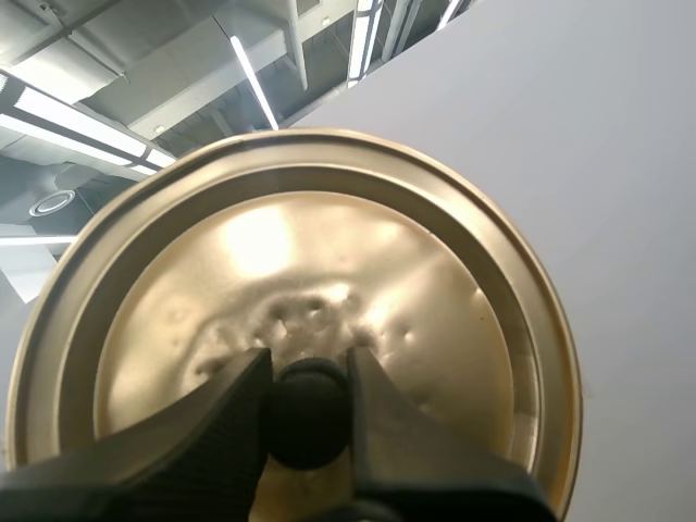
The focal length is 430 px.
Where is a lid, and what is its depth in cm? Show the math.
Position in the image: (302, 244)
Edges: (49, 286), (569, 333)
Apparent size = sqrt((569 - 49)**2 + (333 - 286)**2) = 522 px
True size ~ 17.0 cm
Distance from the camera = focal length * true size / apparent size = 430 * 17.0 / 522 = 14.0 cm
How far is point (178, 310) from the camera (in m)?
0.142
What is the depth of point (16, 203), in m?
2.696
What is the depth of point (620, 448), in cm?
42.2
